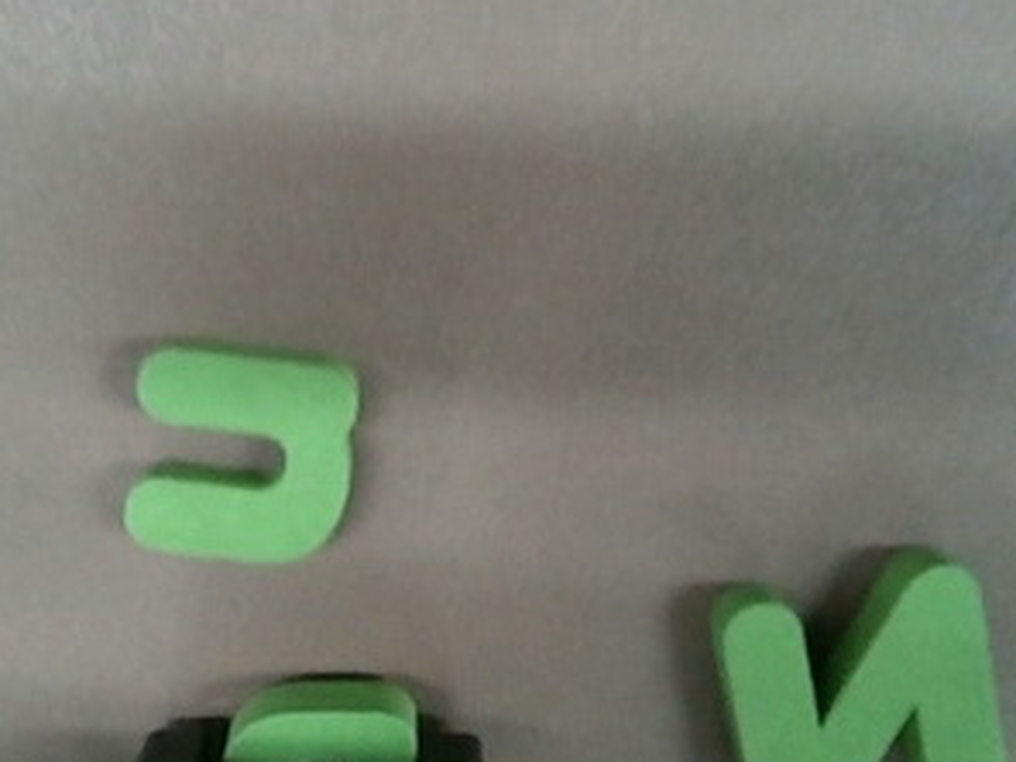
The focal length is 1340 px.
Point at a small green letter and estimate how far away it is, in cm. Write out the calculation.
Pixel: (911, 667)
Edges: (737, 725), (990, 676)
Apparent size = sqrt((990 - 737)^2 + (725 - 676)^2) = 258 px
True size: about 2.9 cm
Depth = focal length * true size / apparent size = 1340 * 2.9 / 258 = 15.1 cm
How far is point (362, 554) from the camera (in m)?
0.156
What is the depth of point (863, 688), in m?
0.152
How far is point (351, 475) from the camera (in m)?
0.148
